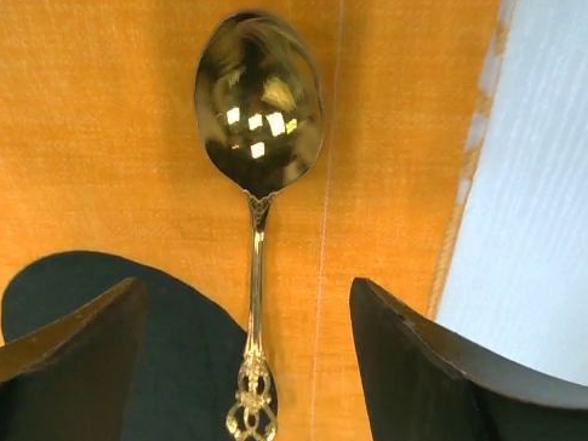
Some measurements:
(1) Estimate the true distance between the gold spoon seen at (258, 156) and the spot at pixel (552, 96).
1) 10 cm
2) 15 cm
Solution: 1
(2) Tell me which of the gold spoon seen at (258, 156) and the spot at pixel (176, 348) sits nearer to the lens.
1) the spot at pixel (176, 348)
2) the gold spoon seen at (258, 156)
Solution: 2
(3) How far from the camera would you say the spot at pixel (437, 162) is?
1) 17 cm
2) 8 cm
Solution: 1
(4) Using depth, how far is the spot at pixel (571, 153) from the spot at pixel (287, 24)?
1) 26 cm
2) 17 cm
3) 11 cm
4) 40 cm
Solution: 3
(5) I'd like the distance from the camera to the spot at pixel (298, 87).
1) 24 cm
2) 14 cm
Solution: 2
